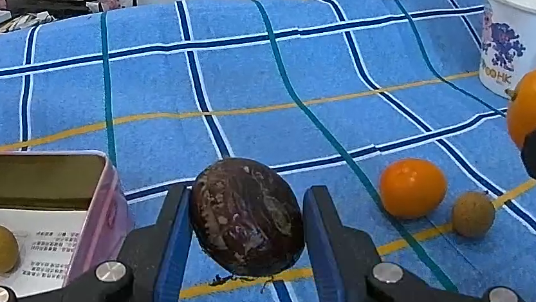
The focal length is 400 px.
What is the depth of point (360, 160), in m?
0.256
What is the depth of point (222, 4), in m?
0.385
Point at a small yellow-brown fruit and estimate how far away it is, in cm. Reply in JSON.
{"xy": [474, 210], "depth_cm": 18.2}
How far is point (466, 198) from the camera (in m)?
0.190
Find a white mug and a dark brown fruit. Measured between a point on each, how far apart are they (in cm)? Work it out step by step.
White mug: at (524, 18), depth ≈ 27.3 cm
Dark brown fruit: at (246, 216), depth ≈ 10.4 cm
Gap across the image ≈ 25.8 cm
Depth gap = 27.3 - 10.4 = 16.9 cm
Total distance = sqrt(gap across the image^2 + depth gap^2) = sqrt(25.8^2 + 16.9^2) = 30.8 cm
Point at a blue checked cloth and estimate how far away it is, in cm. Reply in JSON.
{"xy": [321, 88], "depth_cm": 34.6}
